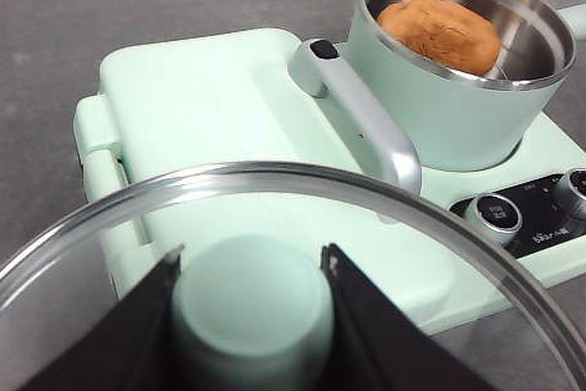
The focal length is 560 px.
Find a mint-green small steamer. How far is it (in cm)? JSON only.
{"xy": [454, 81], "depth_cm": 36.1}
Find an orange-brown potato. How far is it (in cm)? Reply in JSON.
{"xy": [442, 34], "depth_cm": 40.5}
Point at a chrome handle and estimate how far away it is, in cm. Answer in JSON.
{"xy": [361, 112], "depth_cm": 34.9}
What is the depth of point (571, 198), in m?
0.395
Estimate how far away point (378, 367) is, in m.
0.075
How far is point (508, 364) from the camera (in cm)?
14.5
